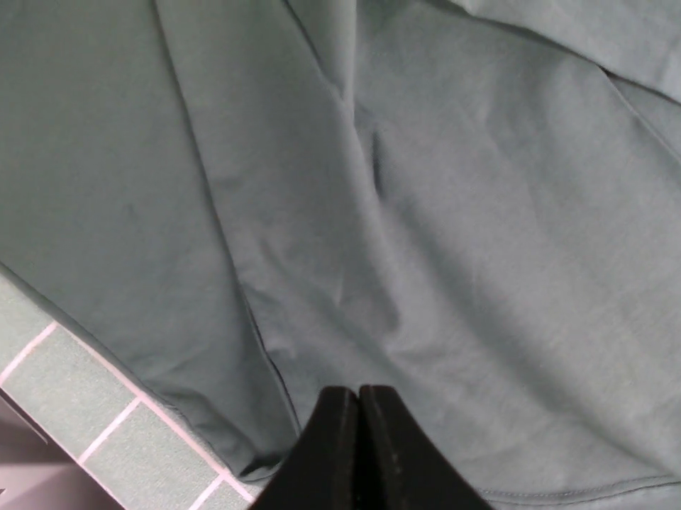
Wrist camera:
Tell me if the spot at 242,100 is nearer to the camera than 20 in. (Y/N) Y
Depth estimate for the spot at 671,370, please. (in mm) 252 mm
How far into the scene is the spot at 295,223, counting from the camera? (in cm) 26.1 cm
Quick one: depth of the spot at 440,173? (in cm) 25.6 cm
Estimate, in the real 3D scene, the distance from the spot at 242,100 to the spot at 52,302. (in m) 0.118 m
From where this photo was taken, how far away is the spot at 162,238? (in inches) 10.5 in
